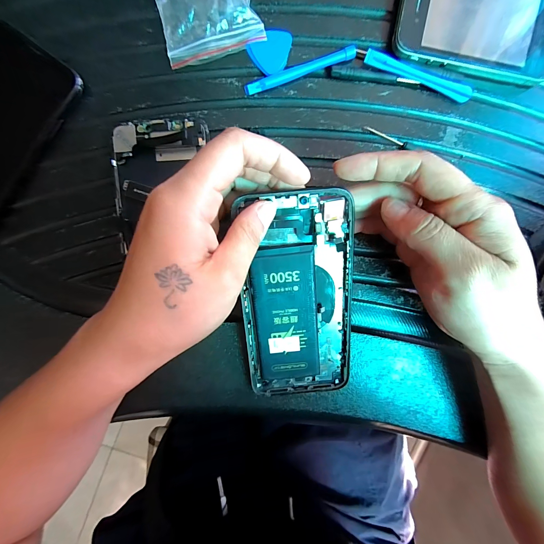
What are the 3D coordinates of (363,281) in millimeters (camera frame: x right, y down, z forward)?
(73, 8, 217)

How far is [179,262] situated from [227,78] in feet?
0.538

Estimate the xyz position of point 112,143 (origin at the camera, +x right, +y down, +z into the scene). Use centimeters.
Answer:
(-11.8, -9.5, 20.2)

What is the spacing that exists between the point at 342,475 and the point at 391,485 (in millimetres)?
57

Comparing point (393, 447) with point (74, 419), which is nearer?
point (74, 419)

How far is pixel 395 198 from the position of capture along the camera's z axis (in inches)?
6.52

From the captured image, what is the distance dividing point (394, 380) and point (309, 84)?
0.241 meters

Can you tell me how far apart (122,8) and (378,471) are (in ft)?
1.572

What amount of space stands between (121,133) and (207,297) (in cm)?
15.8

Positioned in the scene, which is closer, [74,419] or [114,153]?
[74,419]

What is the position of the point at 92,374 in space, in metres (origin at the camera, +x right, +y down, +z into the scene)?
(-0.089, 0.051, 0.135)

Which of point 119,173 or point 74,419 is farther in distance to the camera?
point 119,173

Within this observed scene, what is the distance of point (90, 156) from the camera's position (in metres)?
0.201

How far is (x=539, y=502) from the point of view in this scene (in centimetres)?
18.4

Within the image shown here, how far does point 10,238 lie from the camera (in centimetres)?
21.0

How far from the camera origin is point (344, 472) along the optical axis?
0.305m

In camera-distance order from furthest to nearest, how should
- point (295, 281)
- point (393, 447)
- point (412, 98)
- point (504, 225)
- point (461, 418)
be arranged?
point (393, 447) → point (461, 418) → point (412, 98) → point (295, 281) → point (504, 225)

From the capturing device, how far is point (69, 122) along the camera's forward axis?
0.651 ft

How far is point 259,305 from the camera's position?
0.622 ft

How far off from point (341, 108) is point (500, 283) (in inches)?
6.27

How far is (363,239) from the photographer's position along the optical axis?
0.214 meters

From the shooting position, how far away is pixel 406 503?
0.331m

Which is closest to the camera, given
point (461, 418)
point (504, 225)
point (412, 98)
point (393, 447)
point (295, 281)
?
point (504, 225)
